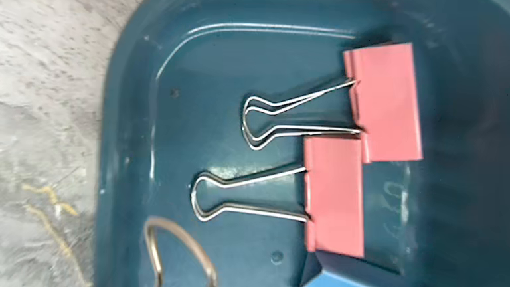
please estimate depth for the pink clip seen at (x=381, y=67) 199 mm
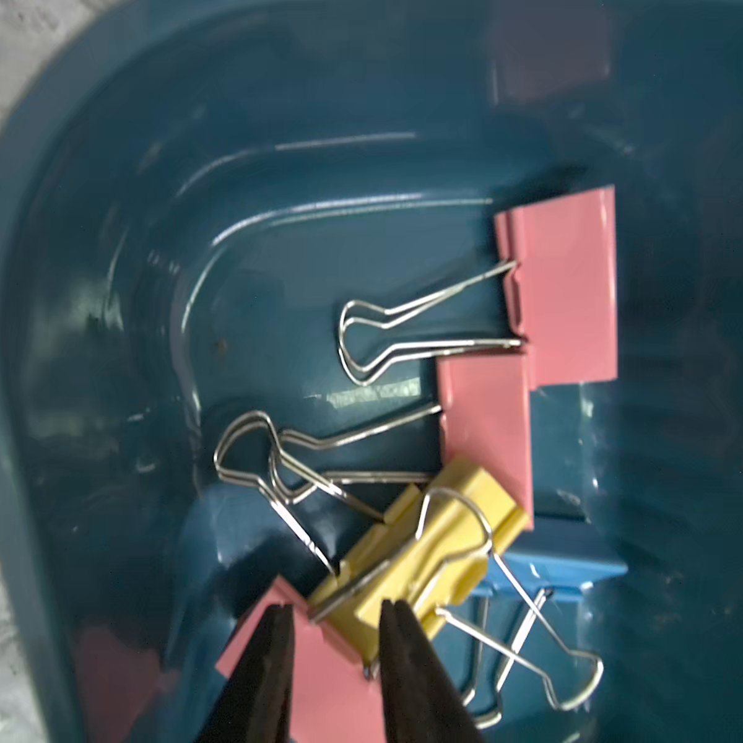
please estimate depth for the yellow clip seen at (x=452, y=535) 114 mm
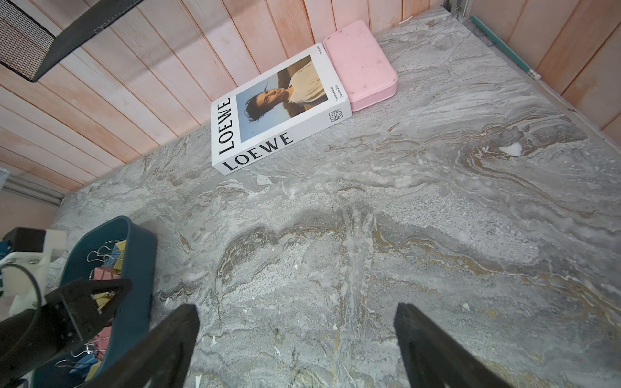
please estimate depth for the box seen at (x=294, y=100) 404 mm
